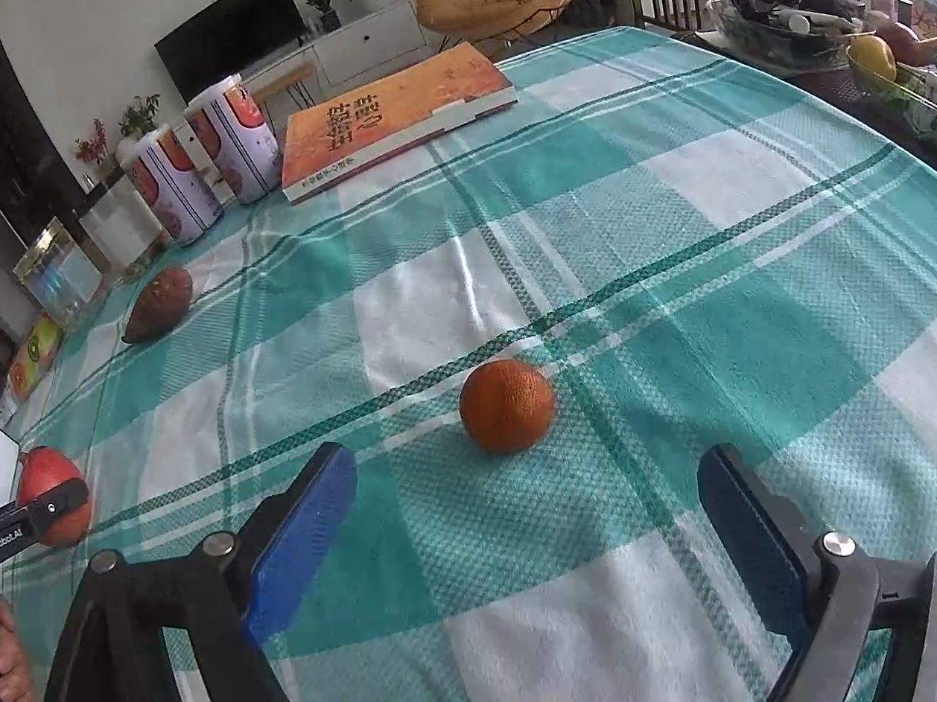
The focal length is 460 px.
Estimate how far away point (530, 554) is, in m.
0.134
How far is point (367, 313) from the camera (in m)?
0.225
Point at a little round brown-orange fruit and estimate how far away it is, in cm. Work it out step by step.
Pixel: (506, 406)
Endpoints: (472, 372), (539, 439)
Size in pixels = sqrt((539 - 472)^2 + (439 - 372)^2) = 95 px
Actual size: about 3.2 cm
Distance from the camera = focal length * actual size / size in pixels = 460 * 3.2 / 95 = 15.5 cm
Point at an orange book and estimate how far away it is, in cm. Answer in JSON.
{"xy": [348, 133], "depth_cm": 34.6}
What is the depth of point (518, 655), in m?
0.113
